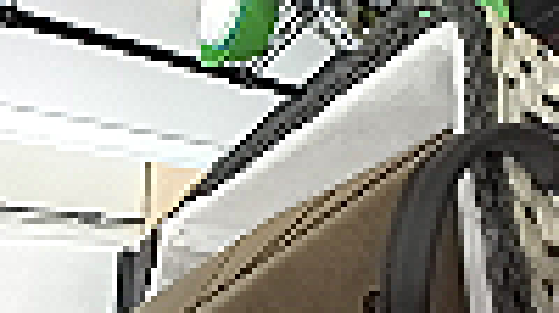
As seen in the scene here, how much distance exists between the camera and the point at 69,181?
10.001 ft

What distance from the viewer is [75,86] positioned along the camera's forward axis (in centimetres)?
166.1

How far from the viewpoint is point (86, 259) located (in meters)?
3.097

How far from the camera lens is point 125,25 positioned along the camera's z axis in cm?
140.5

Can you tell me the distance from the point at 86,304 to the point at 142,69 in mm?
1996

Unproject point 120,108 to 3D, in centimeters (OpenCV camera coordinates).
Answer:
(-56.0, -17.1, 180.0)

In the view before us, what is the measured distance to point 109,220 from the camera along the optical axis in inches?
124.31

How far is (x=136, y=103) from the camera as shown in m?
1.773

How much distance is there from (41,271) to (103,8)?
2.109m

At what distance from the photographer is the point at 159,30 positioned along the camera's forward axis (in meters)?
1.439

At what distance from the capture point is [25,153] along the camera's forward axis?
2.934 meters

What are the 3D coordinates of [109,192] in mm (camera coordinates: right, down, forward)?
(-1042, 220, 3168)

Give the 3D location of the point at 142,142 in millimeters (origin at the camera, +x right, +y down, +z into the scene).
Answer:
(-524, -57, 1964)

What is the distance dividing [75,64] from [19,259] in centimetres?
178.6

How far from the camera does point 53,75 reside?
5.235 feet
